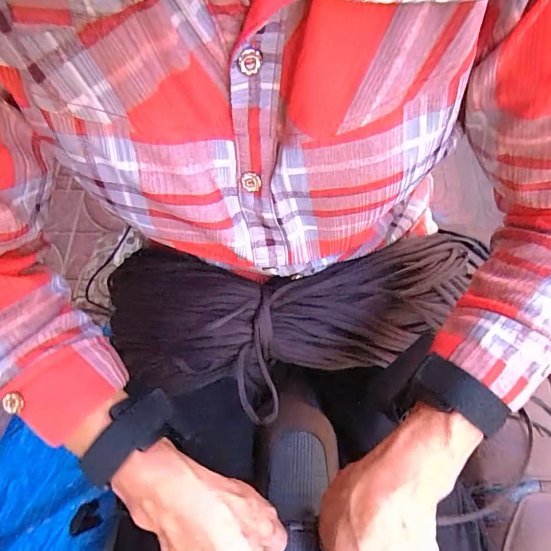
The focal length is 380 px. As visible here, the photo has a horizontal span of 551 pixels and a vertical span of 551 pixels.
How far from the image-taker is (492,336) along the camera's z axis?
22.7 cm

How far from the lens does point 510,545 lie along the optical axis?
0.351 meters

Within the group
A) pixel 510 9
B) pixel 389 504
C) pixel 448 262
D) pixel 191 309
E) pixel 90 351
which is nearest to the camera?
pixel 510 9

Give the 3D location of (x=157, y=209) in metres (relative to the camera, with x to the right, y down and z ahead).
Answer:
(-0.070, -0.039, 0.225)

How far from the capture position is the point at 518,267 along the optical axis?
0.775ft

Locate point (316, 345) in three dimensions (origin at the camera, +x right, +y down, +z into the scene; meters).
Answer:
(0.036, 0.061, 0.331)

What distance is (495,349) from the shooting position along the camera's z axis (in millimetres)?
224

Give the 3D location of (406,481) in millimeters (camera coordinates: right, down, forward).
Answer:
(77, 121, 222)

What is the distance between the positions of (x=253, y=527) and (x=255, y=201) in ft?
0.680

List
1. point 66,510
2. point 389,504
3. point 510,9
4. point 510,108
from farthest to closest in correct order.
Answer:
1. point 66,510
2. point 389,504
3. point 510,108
4. point 510,9

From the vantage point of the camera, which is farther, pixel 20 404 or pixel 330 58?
pixel 20 404

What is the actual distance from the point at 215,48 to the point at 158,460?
0.754 feet

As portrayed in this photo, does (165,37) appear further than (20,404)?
No

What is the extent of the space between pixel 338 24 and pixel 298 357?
0.828 ft

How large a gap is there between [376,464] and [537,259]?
158mm

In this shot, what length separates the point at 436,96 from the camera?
0.590ft

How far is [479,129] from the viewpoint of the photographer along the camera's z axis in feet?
0.745

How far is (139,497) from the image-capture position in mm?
228

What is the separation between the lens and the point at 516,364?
0.220 meters

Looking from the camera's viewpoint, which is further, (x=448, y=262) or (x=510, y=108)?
(x=448, y=262)

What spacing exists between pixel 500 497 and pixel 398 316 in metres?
0.199

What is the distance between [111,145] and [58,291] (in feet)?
0.435

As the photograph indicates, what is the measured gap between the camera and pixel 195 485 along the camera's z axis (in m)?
0.233
